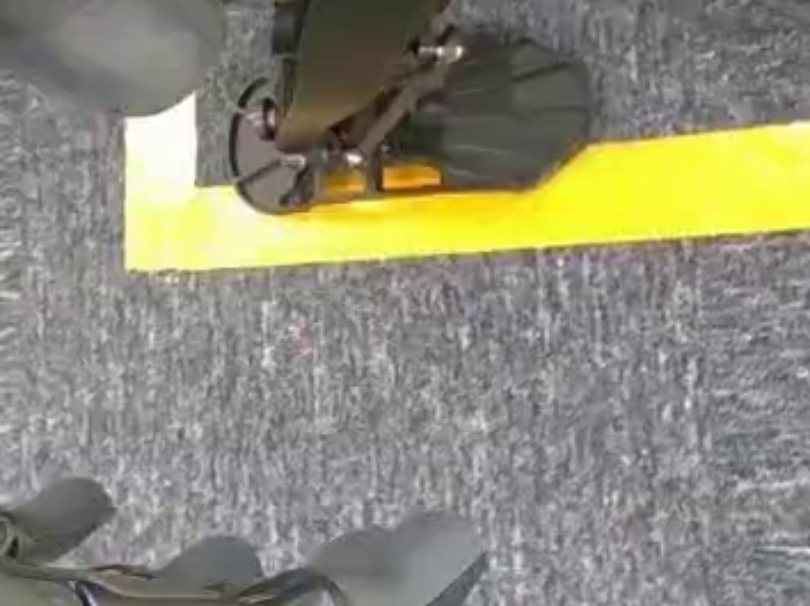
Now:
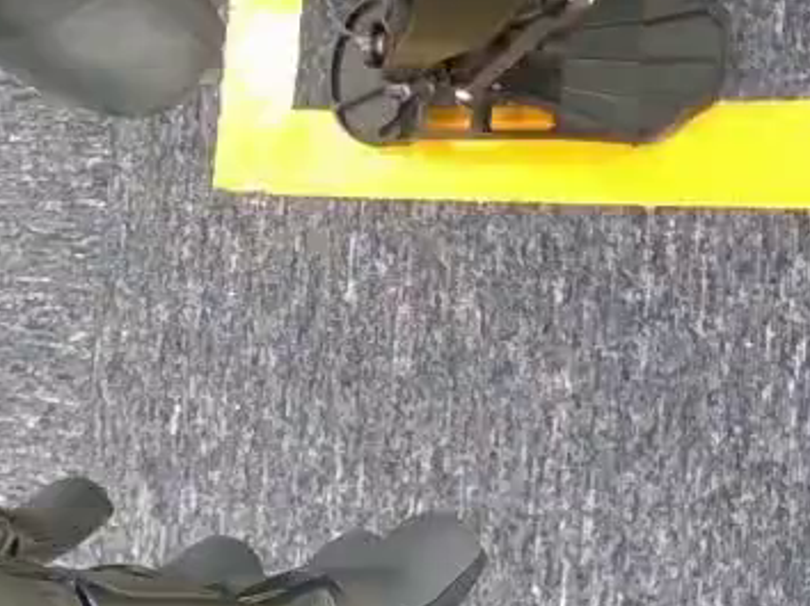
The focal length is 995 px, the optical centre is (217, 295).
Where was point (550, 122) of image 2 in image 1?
[437, 178]
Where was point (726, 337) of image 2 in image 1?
[624, 364]
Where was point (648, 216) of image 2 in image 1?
[538, 257]
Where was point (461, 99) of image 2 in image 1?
[353, 163]
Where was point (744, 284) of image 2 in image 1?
[633, 312]
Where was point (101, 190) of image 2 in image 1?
[16, 282]
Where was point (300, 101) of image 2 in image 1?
[202, 179]
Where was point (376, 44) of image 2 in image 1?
[268, 118]
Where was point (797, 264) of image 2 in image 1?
[677, 289]
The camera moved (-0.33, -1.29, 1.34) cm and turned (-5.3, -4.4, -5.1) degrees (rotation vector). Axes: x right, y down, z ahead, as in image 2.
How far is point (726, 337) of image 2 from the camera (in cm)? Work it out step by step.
In image 1: (624, 364)
Lens distortion: small
Corrected for the turn = (624, 364) rotated by (5.3, 4.4, 5.1) degrees = (710, 313)
Disparity in y = 313 − 337 = -24 px
Pixels from centre = 313 − 295 = 18 px
Depth = (focal length × move down − pixels from centre × move ahead) / disparity = (995 × (-1.29) − 18 × 1.34) / (-24) = (-1283.55 − 24.12) / (-24) = -1307.67 / (-24) = 54.5 cm
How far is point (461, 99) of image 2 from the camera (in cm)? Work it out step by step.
In image 1: (353, 163)
Lens distortion: small
Corrected for the turn = (353, 163) rotated by (5.3, 4.4, 5.1) degrees = (450, 82)
Disparity in y = 82 − 99 = -17 px
Pixels from centre = 82 − 295 = -213 px
Depth = (focal length × move down − pixels from centre × move ahead) / disparity = (995 × (-1.29) − (-213) × 1.34) / (-17) = (-1283.55 − (-285.42)) / (-17) = -998.13 / (-17) = 58.7 cm
